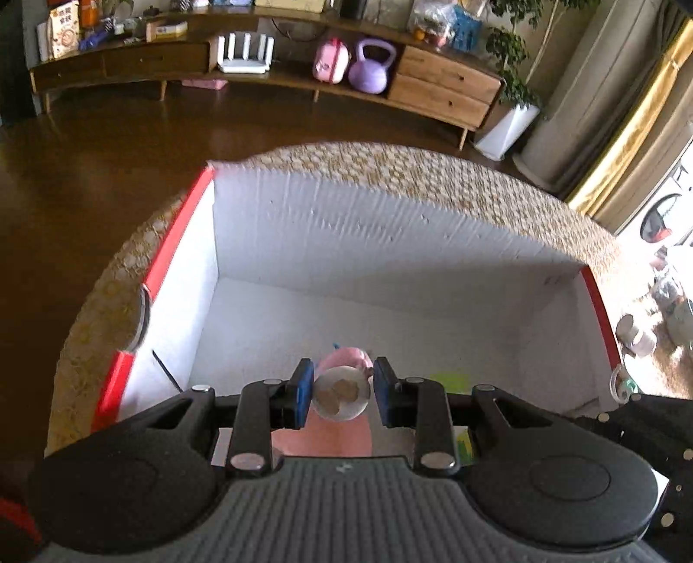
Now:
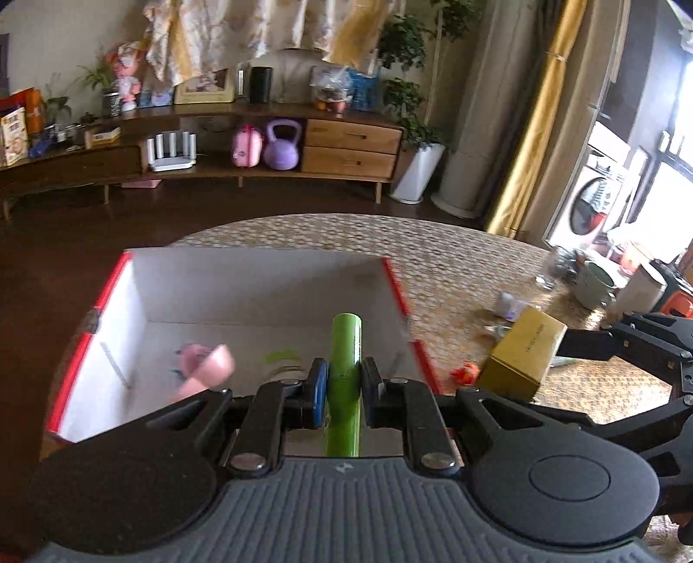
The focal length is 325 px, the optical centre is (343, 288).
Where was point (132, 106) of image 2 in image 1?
[205, 3]
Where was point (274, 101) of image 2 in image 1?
[367, 21]
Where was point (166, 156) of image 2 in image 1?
[237, 57]
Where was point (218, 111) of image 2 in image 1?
[303, 17]
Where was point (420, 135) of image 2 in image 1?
[519, 93]
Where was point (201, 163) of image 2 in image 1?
[275, 70]
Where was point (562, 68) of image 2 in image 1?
[673, 75]
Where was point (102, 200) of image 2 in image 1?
[157, 97]
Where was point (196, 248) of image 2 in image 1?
[348, 184]
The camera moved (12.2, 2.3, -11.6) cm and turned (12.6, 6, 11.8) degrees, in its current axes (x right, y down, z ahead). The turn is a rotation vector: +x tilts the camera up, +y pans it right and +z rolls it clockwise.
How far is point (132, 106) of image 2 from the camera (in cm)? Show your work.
Match in image 1: (205, 3)
Lens distortion: too large to triangulate
Depth ≈ 128.9 cm
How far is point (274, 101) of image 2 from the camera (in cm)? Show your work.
Match in image 1: (367, 21)
Lens distortion: too large to triangulate
Depth ≈ 157.0 cm
